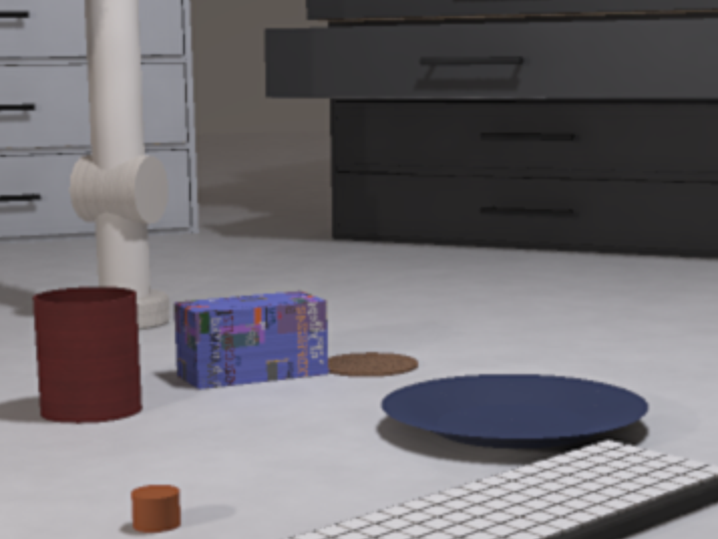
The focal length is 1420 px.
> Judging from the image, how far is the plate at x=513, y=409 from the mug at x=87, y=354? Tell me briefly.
About 0.38m.
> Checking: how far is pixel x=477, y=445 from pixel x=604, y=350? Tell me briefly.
~0.41m
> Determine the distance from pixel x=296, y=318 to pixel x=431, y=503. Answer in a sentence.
It's about 0.48m.
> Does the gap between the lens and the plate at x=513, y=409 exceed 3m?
No.
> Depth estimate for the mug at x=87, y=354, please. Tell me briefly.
Roughly 1.24m.
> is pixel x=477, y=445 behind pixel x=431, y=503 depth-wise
Yes.
